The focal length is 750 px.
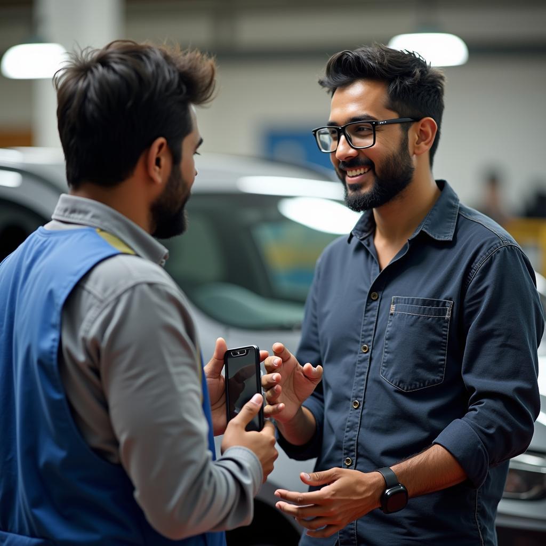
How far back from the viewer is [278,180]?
3.25 meters

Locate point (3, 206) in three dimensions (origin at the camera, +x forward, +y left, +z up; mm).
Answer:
(2666, 962, 239)

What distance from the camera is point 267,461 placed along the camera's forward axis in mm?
1254

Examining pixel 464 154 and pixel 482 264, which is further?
pixel 464 154

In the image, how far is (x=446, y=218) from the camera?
5.52 feet

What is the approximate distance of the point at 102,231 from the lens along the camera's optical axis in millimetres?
1185

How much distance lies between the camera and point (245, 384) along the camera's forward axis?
149cm

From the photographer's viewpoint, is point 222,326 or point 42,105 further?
point 42,105

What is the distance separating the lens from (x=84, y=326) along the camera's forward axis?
1.08 m

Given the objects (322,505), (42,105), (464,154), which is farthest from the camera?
(464,154)

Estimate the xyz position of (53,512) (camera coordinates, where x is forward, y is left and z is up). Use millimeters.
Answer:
(1124, 330, -360)

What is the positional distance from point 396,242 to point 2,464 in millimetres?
993

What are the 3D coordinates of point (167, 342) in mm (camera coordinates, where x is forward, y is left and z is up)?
(1069, 151, -99)

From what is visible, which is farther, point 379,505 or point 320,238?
point 320,238

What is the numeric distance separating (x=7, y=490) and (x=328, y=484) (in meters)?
0.61

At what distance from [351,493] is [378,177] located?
0.70 metres

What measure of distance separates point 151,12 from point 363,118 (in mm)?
10482

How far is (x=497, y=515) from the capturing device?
204cm

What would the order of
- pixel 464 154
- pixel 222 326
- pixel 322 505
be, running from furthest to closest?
pixel 464 154, pixel 222 326, pixel 322 505

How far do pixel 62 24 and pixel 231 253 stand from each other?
12.6 feet

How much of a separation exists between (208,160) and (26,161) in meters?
0.84

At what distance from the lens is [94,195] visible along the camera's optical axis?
47.6 inches

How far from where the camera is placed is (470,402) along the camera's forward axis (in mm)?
1519
